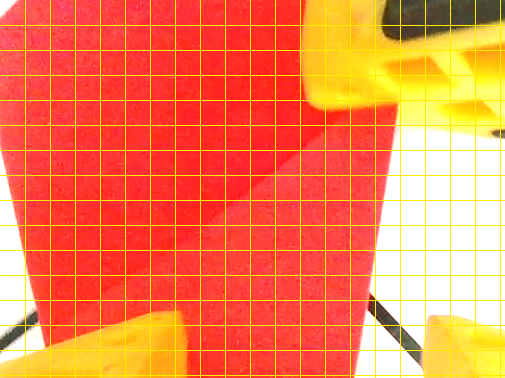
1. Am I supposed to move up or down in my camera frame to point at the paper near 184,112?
up
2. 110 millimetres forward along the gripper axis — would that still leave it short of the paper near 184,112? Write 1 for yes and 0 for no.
0
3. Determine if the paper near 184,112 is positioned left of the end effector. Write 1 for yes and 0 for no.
1
